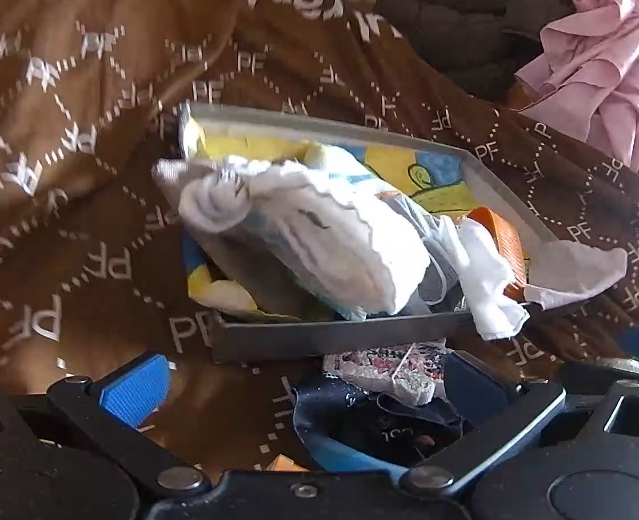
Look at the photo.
Question: Order pixel (0,349) and pixel (247,349) by distance to the camera: which is closest?
Answer: pixel (0,349)

Question: How far away from the viewer does pixel (538,366) sit (cm)?
Answer: 29.2

Question: Let me know the depth of pixel (460,471). (Unit: cm)
Answer: 6.2

Question: how far apart pixel (0,349) and pixel (247,349)
(Unit: cm)
Answer: 12.5

Question: Which is the more distant of pixel (8,108) and pixel (7,515)?
Answer: pixel (8,108)

Question: i need the depth for pixel (85,265)
(Unit: cm)
Answer: 22.2

